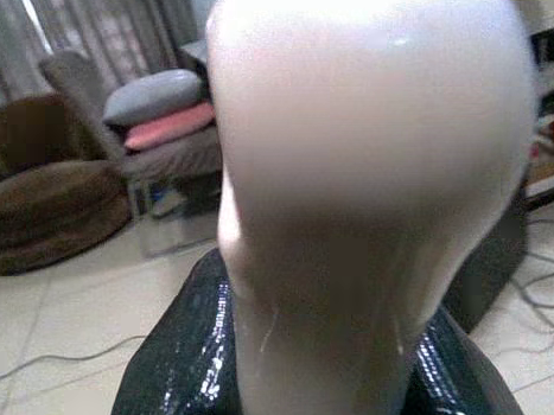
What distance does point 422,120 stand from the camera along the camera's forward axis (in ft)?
0.15

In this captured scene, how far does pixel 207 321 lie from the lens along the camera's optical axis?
62 millimetres

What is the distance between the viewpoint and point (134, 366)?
6.4cm

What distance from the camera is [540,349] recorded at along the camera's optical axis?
944mm

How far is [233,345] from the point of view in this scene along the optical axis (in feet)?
0.19

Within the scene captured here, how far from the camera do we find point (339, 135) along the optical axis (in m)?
0.05

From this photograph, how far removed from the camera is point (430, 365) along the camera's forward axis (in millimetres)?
60

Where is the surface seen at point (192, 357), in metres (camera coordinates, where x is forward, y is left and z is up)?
(0.059, 0.010, -0.019)

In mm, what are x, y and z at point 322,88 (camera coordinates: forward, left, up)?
(46, -4, 11)

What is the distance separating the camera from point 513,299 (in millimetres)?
1061

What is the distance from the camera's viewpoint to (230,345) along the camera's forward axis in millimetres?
59

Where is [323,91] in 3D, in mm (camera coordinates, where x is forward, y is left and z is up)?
(46, -4, 11)
